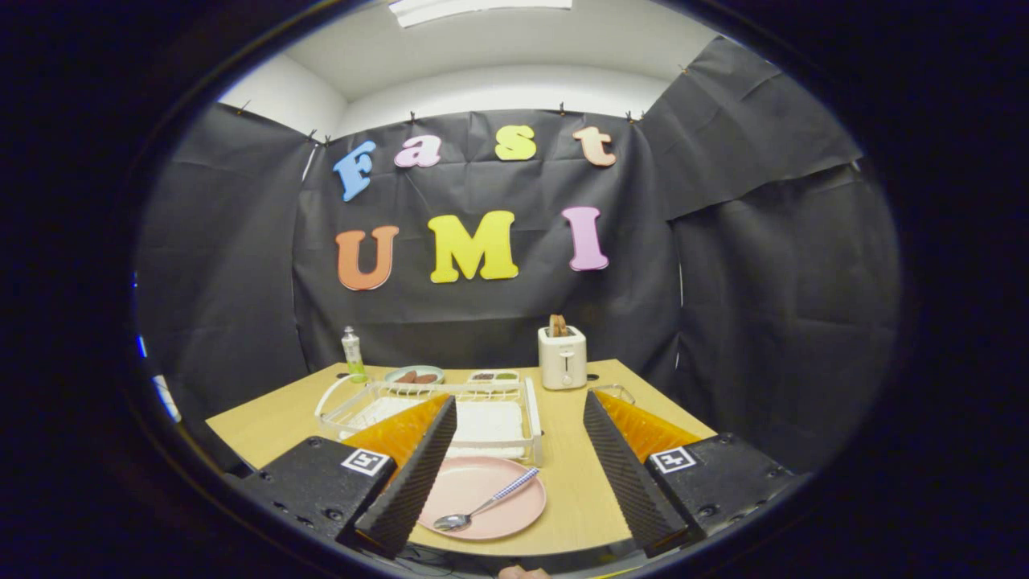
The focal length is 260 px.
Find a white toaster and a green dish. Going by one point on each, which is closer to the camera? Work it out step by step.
White toaster: pixel (563, 356), depth ≈ 65.3 cm
Green dish: pixel (414, 375), depth ≈ 77.7 cm
Compare the depths: 65.3 < 77.7
Answer: white toaster
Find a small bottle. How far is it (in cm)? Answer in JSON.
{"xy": [351, 354], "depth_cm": 67.6}
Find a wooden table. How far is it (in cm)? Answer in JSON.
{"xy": [575, 474], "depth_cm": 29.8}
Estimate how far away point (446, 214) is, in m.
0.970
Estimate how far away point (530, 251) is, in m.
1.003
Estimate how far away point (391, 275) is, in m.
0.947
